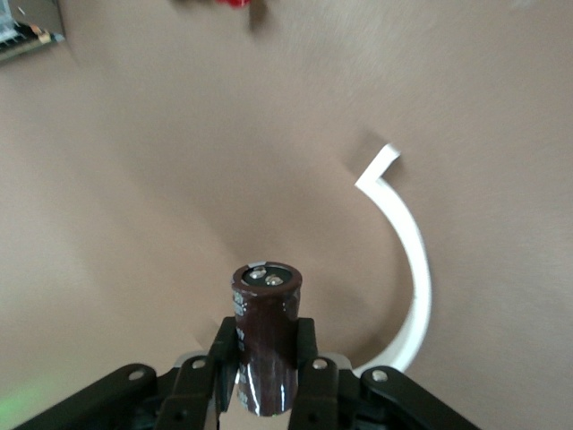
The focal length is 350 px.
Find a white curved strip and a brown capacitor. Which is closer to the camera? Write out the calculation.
White curved strip: pixel (398, 354), depth ≈ 19.8 cm
Brown capacitor: pixel (265, 287), depth ≈ 13.9 cm
Depths: 13.9 < 19.8
Answer: brown capacitor
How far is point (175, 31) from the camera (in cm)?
22.9
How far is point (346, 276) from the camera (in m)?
0.22
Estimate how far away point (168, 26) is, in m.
0.23
